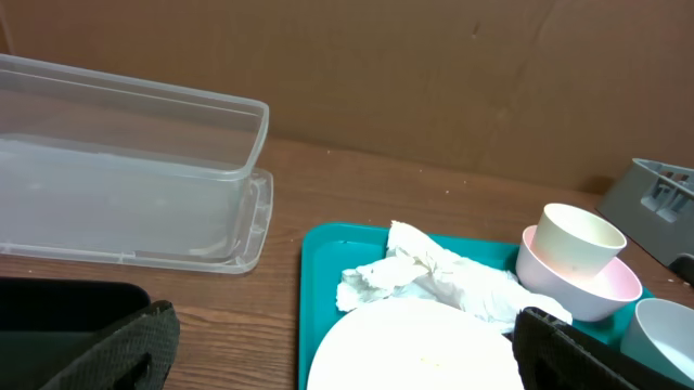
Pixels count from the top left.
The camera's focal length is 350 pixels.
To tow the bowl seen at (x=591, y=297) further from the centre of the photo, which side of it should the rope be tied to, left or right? Right
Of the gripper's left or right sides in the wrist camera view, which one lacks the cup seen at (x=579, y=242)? Left
